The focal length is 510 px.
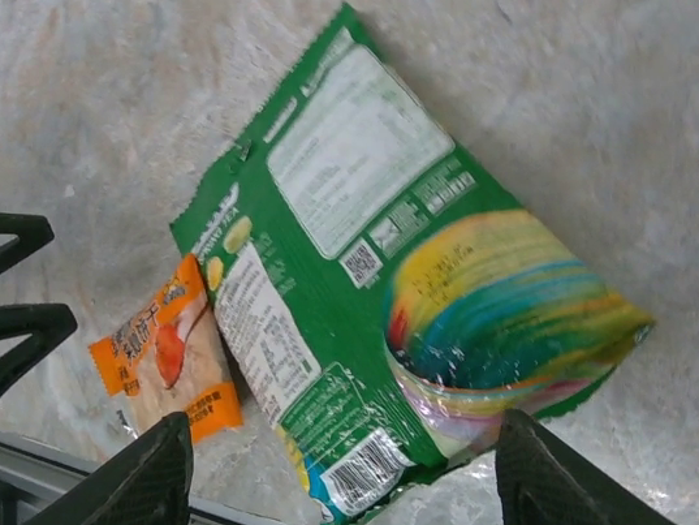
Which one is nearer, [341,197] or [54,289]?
[341,197]

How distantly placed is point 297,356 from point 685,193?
12.7 centimetres

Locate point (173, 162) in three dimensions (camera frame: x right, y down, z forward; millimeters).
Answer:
(-91, -52, 259)

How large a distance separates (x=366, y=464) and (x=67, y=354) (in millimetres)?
236

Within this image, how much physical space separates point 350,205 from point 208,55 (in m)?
0.13

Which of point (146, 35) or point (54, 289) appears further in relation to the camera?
point (54, 289)

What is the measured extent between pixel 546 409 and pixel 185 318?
0.14m

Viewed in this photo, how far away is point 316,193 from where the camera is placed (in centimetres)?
17.9

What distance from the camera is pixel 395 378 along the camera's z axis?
0.15m

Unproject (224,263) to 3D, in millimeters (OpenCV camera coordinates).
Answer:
(-51, 1, 208)

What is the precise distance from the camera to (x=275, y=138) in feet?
0.66

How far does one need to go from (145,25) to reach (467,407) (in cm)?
25.9

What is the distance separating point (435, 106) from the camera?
7.20 inches

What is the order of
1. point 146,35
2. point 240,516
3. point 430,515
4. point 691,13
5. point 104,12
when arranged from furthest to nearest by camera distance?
1. point 104,12
2. point 146,35
3. point 240,516
4. point 430,515
5. point 691,13

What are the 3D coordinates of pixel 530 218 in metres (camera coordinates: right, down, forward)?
(0.053, -0.013, 0.151)

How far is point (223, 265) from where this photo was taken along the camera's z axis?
208 millimetres

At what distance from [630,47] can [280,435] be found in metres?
0.17

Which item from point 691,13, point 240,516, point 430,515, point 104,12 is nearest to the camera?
point 691,13

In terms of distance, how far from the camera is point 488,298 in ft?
0.47

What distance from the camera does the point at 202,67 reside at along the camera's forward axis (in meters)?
0.25

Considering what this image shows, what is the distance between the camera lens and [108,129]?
29.1 cm

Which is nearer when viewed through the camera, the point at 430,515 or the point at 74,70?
the point at 430,515

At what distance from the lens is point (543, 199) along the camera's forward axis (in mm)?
163
